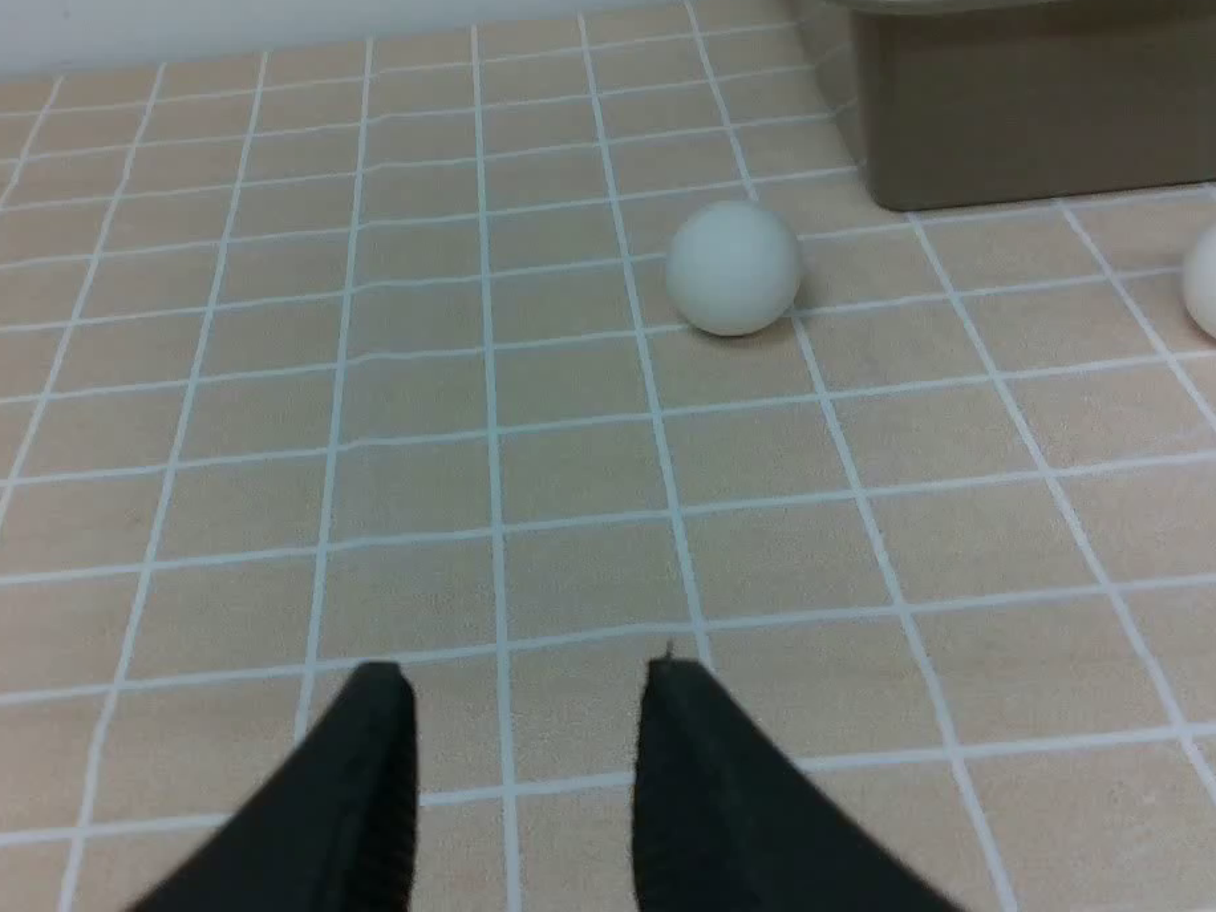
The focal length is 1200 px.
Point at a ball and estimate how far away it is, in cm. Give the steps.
Location: (736, 263)
Edge pixels: (665, 268), (801, 268)
Size in pixels = 801 − 665 = 136 px
Real size ≈ 4.0 cm
Distance from the camera = focal length × real size ÷ size in pixels = 1200 × 4.0 ÷ 136 = 35.3 cm
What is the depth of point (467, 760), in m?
0.274
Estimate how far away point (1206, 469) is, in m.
0.314
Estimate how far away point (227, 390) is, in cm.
37.9
